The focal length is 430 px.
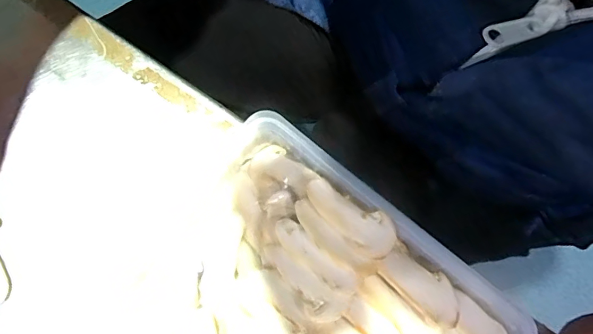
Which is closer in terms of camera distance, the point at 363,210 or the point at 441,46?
the point at 441,46

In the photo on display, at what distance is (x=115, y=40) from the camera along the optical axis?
28.6 centimetres

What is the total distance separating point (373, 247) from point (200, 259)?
10.2 cm

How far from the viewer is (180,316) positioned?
24.7cm

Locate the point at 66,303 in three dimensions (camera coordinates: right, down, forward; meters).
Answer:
(-0.143, 0.085, 0.258)

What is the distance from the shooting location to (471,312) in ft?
0.88

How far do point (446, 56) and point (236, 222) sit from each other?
0.489 ft

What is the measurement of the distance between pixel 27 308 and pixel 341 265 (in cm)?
19.3

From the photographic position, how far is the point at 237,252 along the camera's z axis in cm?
25.6

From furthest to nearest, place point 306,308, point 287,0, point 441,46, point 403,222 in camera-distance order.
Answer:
point 287,0 > point 403,222 > point 306,308 > point 441,46

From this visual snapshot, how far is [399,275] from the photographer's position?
257mm

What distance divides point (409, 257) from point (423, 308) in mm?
29

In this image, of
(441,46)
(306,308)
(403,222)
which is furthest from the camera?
(403,222)

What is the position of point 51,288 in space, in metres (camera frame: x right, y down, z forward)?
(-0.153, 0.076, 0.257)

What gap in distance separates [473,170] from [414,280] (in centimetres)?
11.4

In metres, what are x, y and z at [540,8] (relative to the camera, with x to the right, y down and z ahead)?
(0.084, -0.055, 0.153)

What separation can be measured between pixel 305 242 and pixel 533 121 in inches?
5.19

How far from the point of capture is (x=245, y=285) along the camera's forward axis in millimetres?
250

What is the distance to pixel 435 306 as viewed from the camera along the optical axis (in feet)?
0.84

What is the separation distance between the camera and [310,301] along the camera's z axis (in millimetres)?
244

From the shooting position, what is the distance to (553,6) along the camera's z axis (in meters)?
0.15

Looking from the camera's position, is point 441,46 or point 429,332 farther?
point 429,332
